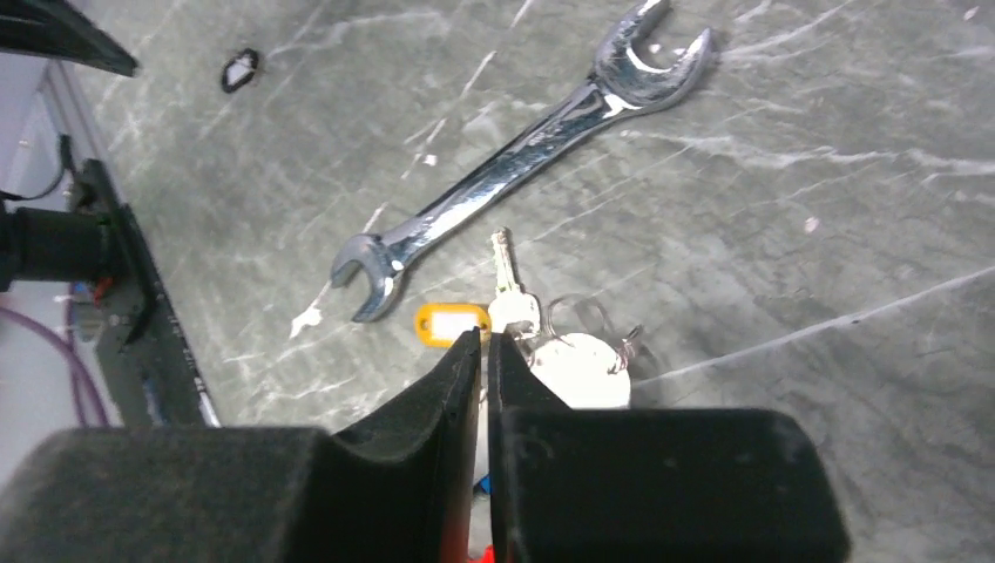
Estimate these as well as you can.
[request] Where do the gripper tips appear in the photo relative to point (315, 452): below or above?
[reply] above
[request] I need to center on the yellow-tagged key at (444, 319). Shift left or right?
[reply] left
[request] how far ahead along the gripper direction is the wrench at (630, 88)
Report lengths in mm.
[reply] 108
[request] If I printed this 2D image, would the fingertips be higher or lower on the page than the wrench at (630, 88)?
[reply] lower
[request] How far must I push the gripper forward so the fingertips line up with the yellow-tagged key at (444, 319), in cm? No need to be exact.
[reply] 7
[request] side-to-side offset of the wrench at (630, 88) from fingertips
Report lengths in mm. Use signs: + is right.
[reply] +55
